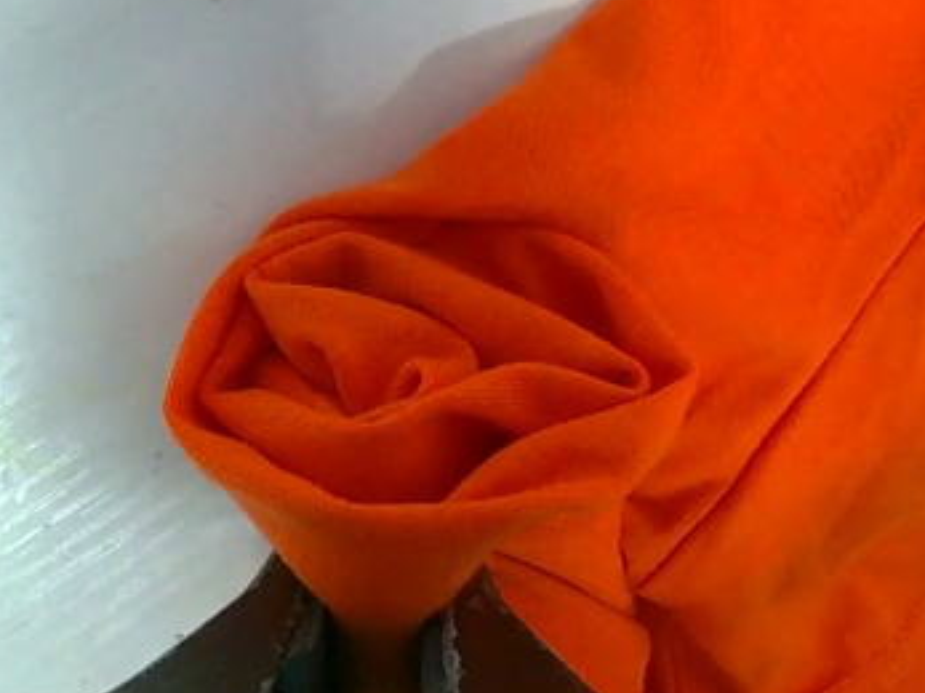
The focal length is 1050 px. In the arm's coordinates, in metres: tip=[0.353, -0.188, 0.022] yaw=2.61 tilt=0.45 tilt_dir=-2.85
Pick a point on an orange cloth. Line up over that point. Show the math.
Orange cloth: at (827, 339)
Spot straight below the gripper: (372, 487)
Gap right in the image ≈ 0.068 m
Gap up in the image ≈ 0.020 m
Image right, in the arm's axes = (cos(yaw), sin(yaw)) = (cos(2.61), sin(2.61)) = (-0.862, 0.507)
Image up, in the arm's axes = (-sin(yaw), cos(yaw)) = (-0.507, -0.862)
Move = gap right * image right + gap up * image up = 0.068 * (-0.862, 0.507) + 0.020 * (-0.507, -0.862) = (-0.069, 0.017) m
Target = tip + move = (0.353, -0.188) + (-0.069, 0.017) = (0.284, -0.171) m
Length of the move = sqrt((-0.069)^2 + 0.017^2) = 0.071 m
Lined up before moving (within 0.02 m)? 0.071 >= 0.02, so no
